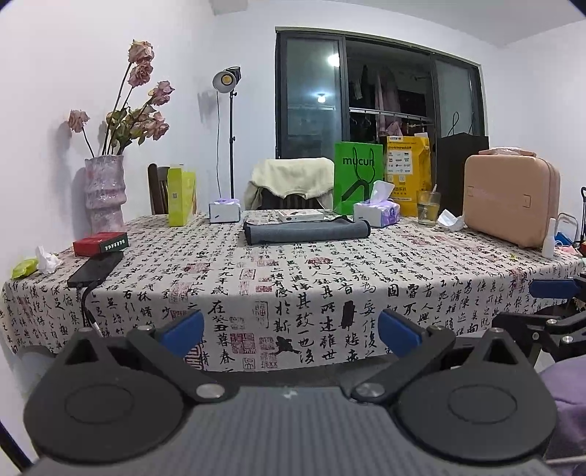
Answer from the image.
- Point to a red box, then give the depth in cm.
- (101, 243), 49 centimeters
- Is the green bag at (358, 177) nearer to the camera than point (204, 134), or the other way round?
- The green bag at (358, 177)
